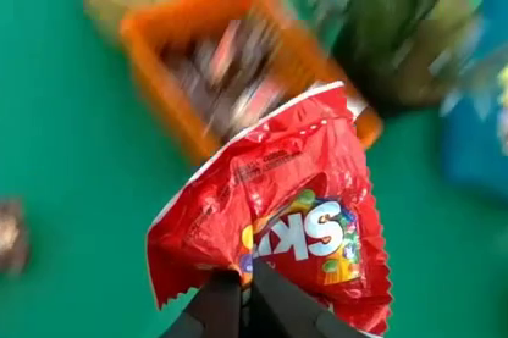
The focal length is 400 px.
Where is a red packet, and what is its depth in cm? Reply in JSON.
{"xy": [275, 203], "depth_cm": 9.6}
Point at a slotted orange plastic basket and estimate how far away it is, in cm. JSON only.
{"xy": [164, 26], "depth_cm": 26.7}
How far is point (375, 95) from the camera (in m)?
0.296
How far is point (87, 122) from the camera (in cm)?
28.2
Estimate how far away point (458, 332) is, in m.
0.307
